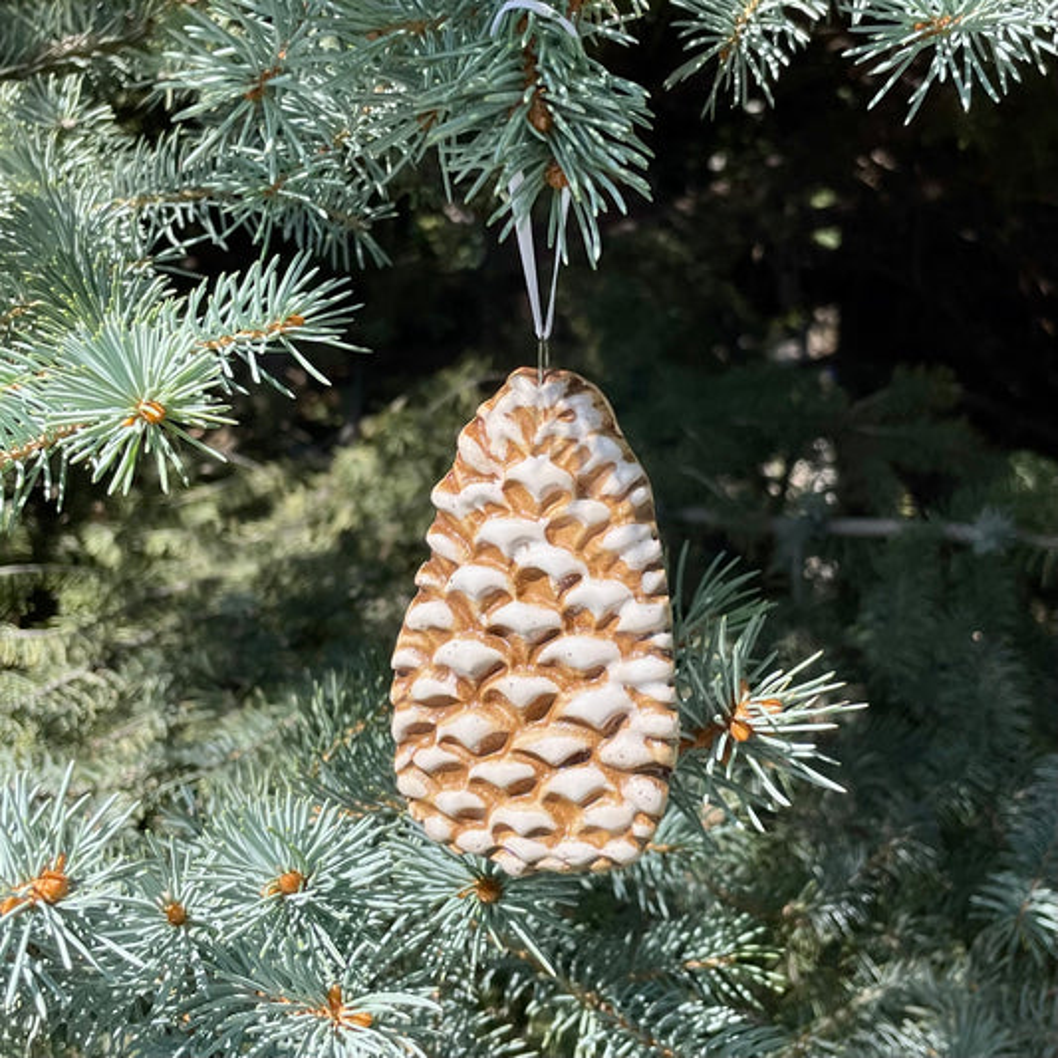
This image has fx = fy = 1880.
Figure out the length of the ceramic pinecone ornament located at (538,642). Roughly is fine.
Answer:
10 centimeters
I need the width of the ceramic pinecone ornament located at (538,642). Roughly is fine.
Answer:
6 centimeters
